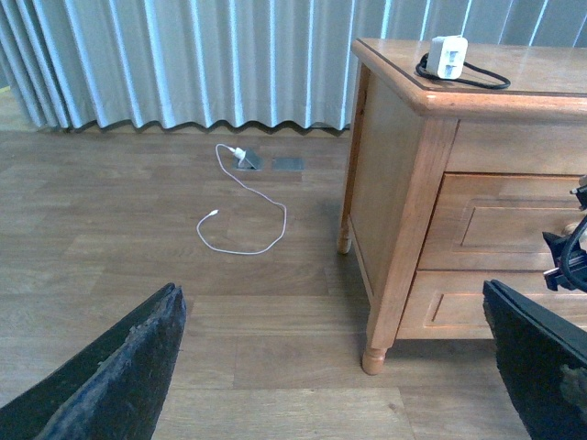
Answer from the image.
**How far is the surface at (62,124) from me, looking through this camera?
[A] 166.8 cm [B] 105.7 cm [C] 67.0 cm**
A

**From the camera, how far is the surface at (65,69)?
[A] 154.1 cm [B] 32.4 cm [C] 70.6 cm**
A

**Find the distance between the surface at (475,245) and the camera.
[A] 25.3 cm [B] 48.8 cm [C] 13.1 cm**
B

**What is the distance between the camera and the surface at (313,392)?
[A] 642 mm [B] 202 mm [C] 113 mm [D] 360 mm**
A

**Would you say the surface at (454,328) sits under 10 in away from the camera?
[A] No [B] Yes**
A

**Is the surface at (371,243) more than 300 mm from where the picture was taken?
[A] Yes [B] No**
A

